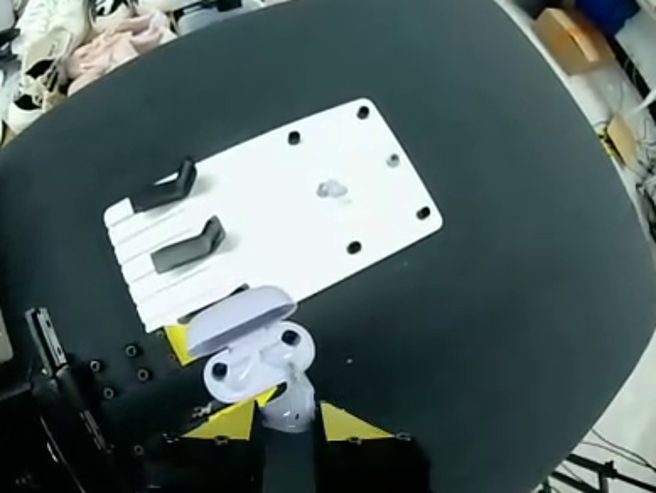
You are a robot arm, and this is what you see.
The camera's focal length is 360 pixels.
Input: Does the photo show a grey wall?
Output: Nope.
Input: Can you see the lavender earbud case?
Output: Yep.
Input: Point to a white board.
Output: (282, 208)
